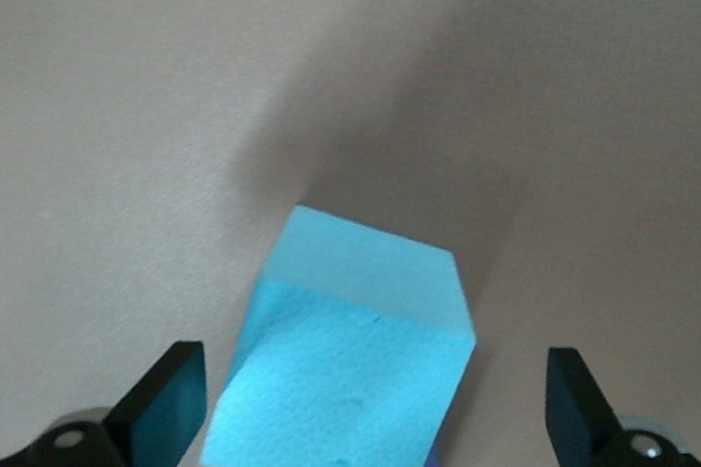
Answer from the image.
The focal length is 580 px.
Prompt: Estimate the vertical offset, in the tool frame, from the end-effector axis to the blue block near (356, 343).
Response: Up 15 mm

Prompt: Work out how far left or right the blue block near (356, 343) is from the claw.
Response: Left 4 mm

